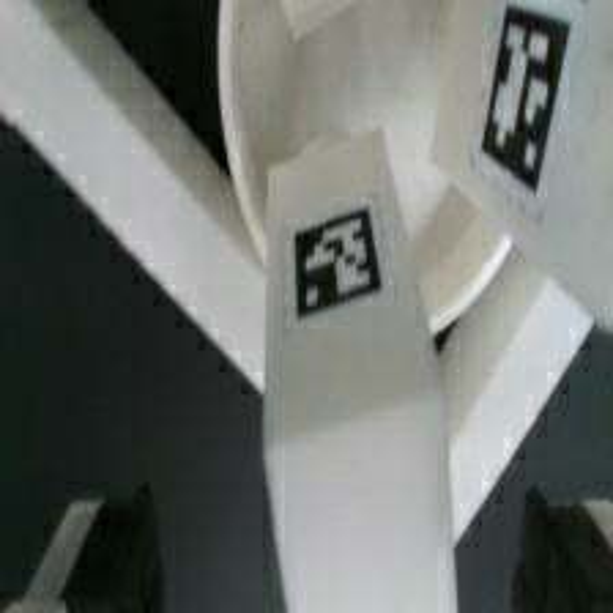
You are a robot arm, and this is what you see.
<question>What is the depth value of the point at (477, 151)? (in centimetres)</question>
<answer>12.0</answer>
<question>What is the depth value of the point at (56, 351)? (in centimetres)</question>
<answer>17.8</answer>
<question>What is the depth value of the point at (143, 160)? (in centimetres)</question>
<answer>13.3</answer>
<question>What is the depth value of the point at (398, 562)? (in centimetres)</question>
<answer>9.2</answer>
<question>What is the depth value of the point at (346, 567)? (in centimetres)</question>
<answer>9.2</answer>
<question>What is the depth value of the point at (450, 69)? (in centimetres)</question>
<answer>13.5</answer>
